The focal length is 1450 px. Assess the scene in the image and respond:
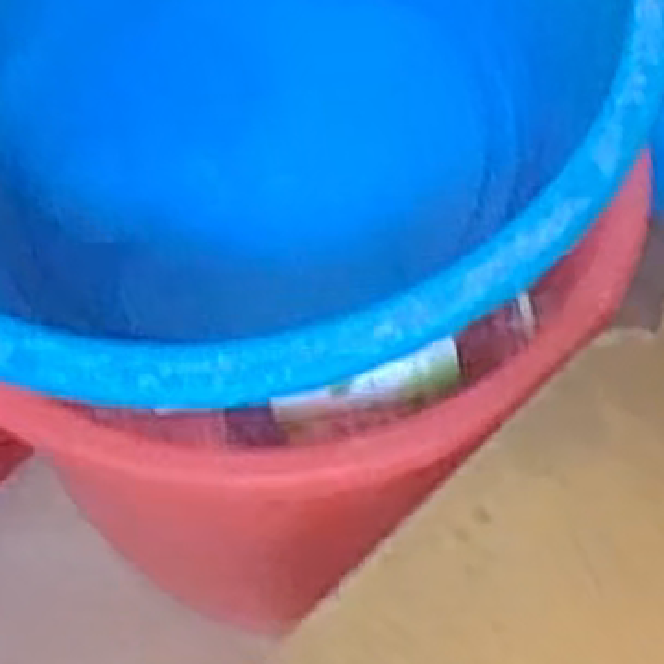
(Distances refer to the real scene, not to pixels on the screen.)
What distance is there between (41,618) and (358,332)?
1.393 feet

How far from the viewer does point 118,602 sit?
832 mm

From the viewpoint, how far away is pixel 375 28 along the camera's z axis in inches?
28.26

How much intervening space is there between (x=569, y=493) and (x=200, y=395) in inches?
5.35

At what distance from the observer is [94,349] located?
487 mm

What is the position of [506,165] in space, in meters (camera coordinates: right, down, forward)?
(0.084, -0.081, 0.698)

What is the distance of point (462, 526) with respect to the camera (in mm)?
513

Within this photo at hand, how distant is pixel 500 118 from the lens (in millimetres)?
704

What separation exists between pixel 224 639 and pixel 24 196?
0.292m

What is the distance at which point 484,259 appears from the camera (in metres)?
0.488

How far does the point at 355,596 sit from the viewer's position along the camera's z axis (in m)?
0.500

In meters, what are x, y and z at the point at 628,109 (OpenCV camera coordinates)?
(0.106, -0.079, 0.512)

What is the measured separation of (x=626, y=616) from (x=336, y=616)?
0.313 ft

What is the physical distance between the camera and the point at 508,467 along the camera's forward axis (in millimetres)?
525

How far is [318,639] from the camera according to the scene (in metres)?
0.494

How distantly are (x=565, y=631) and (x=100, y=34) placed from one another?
36.0 centimetres

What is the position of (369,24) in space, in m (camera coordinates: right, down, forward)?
(0.019, -0.154, 0.717)
